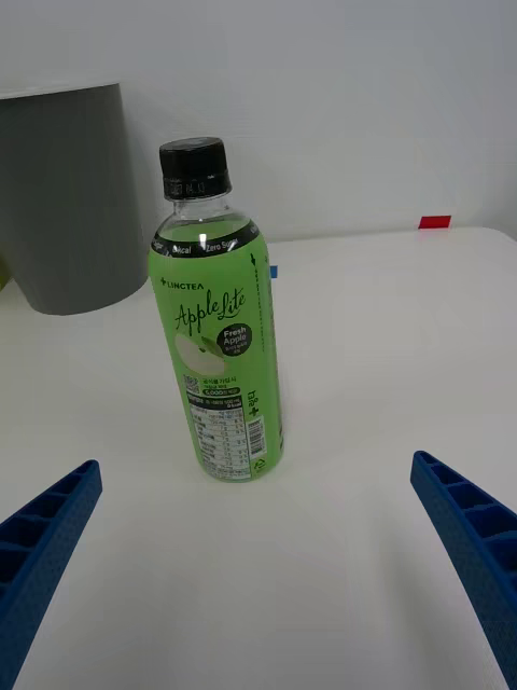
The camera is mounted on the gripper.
Prompt: Which one is less deep in the scene, pixel (168, 284) or pixel (154, 156)?
Response: Pixel (168, 284)

Prompt: How far from the camera would you say pixel (161, 28) is?
Response: About 48.2 cm

Prompt: From where the camera stands, is pixel (411, 162) or pixel (223, 277) closer?
Response: Pixel (223, 277)

